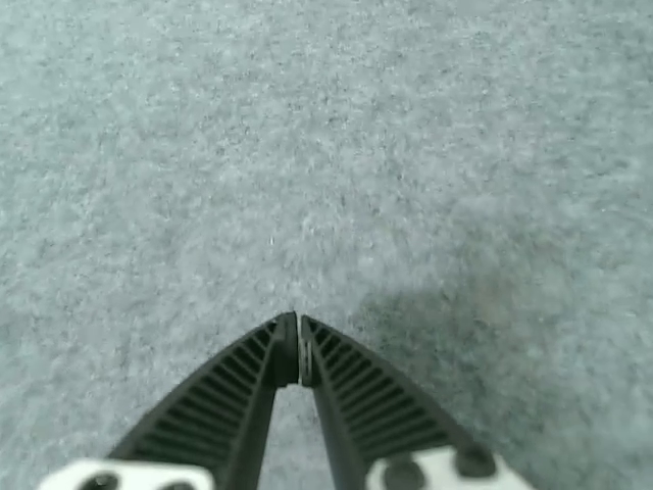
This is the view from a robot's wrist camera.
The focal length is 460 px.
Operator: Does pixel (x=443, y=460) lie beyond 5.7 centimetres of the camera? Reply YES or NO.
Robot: YES
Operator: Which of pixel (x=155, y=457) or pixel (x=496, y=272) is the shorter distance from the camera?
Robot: Pixel (x=155, y=457)
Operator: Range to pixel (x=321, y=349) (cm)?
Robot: 11.6 centimetres
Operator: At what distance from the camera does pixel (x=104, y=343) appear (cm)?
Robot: 19.2 centimetres
